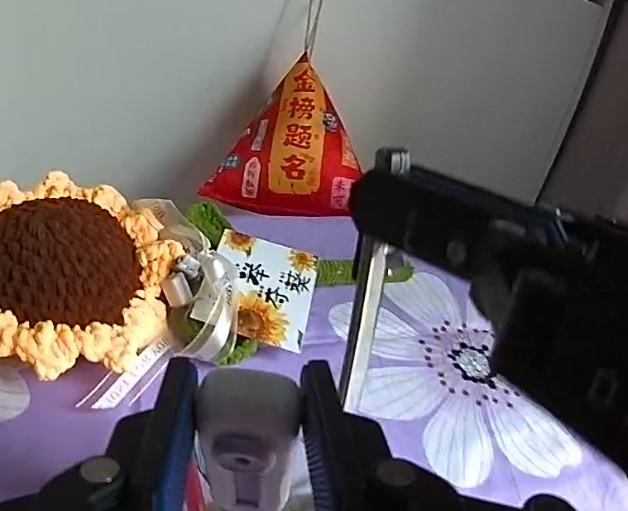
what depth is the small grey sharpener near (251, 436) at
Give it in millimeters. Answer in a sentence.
The camera is separated from the small grey sharpener near (251, 436) by 106 millimeters.
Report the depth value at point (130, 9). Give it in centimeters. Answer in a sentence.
From the lens, point (130, 9) is about 53.6 centimeters away.
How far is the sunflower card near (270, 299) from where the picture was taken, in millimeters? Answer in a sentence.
Seen from the camera, the sunflower card near (270, 299) lies at a depth of 417 millimeters.
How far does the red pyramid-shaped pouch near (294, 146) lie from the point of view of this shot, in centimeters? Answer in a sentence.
The red pyramid-shaped pouch near (294, 146) appears at a camera distance of 59.0 centimeters.
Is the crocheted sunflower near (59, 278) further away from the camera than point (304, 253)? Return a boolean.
false
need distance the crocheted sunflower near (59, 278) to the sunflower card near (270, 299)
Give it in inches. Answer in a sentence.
A straight line from the crocheted sunflower near (59, 278) to the sunflower card near (270, 299) would be 6.7 inches long.
